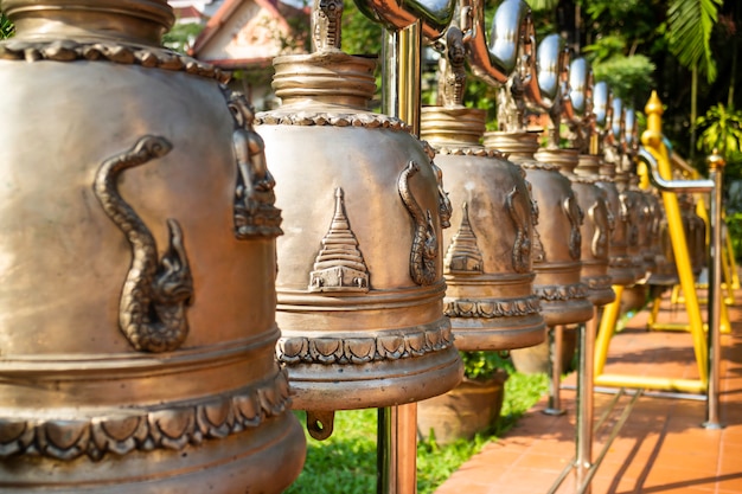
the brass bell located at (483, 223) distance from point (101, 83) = 1.0 m
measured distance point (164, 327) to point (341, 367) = 0.4 m
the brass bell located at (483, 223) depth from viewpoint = 2.4 m
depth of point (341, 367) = 1.9 m
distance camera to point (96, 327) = 1.5 m
